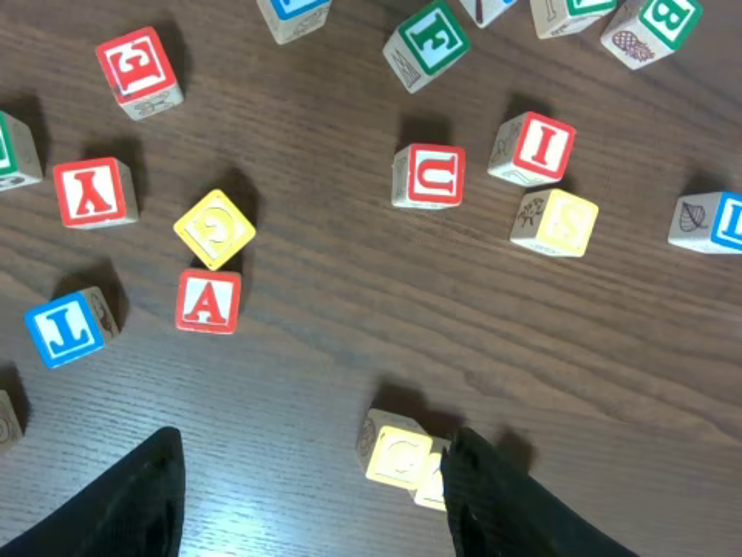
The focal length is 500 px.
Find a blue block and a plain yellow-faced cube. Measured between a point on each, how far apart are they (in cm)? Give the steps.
Blue block: pixel (62, 325), depth ≈ 24.3 cm
Plain yellow-faced cube: pixel (212, 229), depth ≈ 24.9 cm
Difference across the image ≈ 8.6 cm
Depth difference = 24.9 - 24.3 = 0.6 cm
Straight-line distance = √(difference across the image² + depth difference²) = √(8.6² + 0.6²) = 8.6 cm
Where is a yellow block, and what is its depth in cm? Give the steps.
Position in the image: (571, 211)
Opposite edges: (556, 252), (576, 196)
Size in pixels = √((576 - 556)² + (252 - 196)²) = 59 px
True size ≈ 3.2 cm
Distance from the camera = focal length × true size / size in pixels = 500 × 3.2 / 59 = 27.1 cm
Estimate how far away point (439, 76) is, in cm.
28.8
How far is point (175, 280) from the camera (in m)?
0.28
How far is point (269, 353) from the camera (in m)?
0.29
